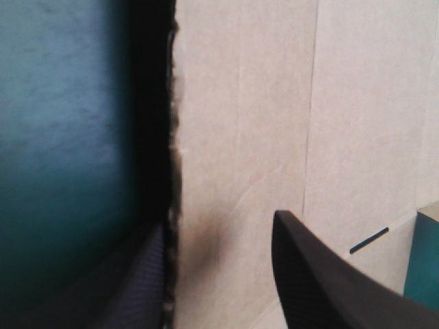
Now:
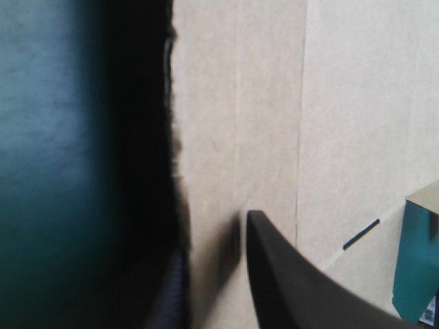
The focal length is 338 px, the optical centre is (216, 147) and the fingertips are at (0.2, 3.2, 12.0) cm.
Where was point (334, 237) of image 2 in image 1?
[341, 239]
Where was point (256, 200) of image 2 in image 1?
[258, 188]
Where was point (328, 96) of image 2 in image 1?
[338, 100]
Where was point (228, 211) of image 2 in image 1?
[228, 192]
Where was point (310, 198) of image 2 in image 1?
[317, 197]
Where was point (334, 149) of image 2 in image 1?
[343, 152]
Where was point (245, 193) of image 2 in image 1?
[246, 179]
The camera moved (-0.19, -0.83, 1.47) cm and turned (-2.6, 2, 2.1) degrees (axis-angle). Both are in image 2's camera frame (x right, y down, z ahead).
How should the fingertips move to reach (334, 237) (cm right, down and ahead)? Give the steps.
Match in image 1: (341, 239)
Lens distortion: small
Corrected for the turn = (341, 239) rotated by (2.6, -2, -2.1) degrees = (329, 217)
Shift in y = 217 - 237 = -20 px
Pixels from centre = 217 - 147 = 70 px
Depth = (focal length × move down - pixels from centre × move ahead) / shift = (338 × (-0.83) - 70 × 1.47) / (-20) = (-280.54 - 102.9) / (-20) = -383.44 / (-20) = 19.2 cm
Right of the camera = (x - centre x) × depth / focal length = (334 - 216) × 19.2 / 338 = 6.7 cm
Down from the camera = (y - centre y) × depth / focal length = (237 - 147) × 19.2 / 338 = 5.1 cm
Offset = (right, down, depth) - fingertips = (6.7, 5.1, 19.2) - (0.2, 3.2, 12.0) = (6.5, 1.9, 7.2) cm
Is that point where the fingertips would close? no
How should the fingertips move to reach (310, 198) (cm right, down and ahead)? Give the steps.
Match in image 1: (317, 197)
Lens distortion: small
Corrected for the turn = (317, 197) rotated by (2.6, -2, -2.1) degrees = (305, 178)
Shift in y = 178 - 198 = -20 px
Pixels from centre = 178 - 147 = 31 px
Depth = (focal length × move down - pixels from centre × move ahead) / shift = (338 × (-0.83) - 31 × 1.47) / (-20) = (-280.54 - 45.57) / (-20) = -326.11 / (-20) = 16.3 cm
Right of the camera = (x - centre x) × depth / focal length = (310 - 216) × 16.3 / 338 = 4.5 cm
Down from the camera = (y - centre y) × depth / focal length = (198 - 147) × 16.3 / 338 = 2.5 cm
Offset = (right, down, depth) - fingertips = (4.5, 2.5, 16.3) - (0.2, 3.2, 12.0) = (4.3, -0.7, 4.3) cm
Is that point where the fingertips would close? no
